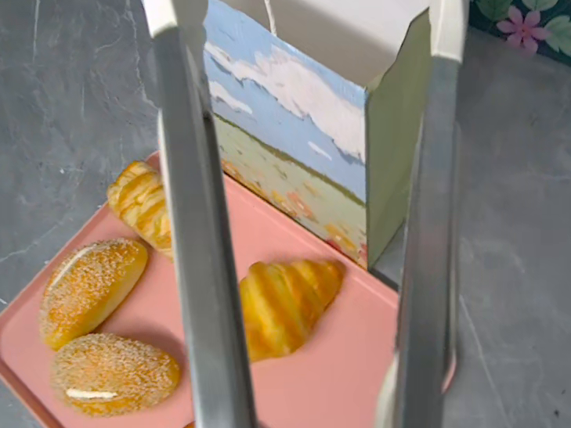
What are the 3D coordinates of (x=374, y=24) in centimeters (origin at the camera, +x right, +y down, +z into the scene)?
(7.4, -14.4, 41.1)

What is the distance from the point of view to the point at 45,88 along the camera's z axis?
68.2 cm

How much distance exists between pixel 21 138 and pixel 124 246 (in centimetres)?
23.5

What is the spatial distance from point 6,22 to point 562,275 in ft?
2.506

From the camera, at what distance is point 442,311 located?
0.078 m

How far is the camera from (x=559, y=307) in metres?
0.479

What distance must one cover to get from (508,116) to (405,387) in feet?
1.849

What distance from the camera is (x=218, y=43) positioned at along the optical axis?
36.4 centimetres

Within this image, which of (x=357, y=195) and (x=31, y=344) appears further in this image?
(x=31, y=344)

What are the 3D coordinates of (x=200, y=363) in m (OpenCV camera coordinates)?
(-0.011, 0.018, 0.073)

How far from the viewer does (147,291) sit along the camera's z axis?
0.540 m

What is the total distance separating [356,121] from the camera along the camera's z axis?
1.028ft

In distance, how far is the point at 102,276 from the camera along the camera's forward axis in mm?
503

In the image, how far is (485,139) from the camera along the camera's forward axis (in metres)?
0.564

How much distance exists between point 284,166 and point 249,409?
1.240 ft

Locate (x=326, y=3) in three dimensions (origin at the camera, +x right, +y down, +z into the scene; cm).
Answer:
(3.7, -16.9, 43.7)

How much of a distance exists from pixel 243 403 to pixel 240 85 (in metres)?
0.338

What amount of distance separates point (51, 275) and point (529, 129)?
50.7 cm

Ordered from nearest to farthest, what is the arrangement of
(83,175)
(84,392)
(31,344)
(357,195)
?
1. (357,195)
2. (84,392)
3. (31,344)
4. (83,175)

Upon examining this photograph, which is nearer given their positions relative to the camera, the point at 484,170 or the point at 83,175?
the point at 484,170

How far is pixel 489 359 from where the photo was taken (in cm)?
46.9

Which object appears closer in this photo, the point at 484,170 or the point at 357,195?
the point at 357,195

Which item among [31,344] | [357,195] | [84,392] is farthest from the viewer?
[31,344]
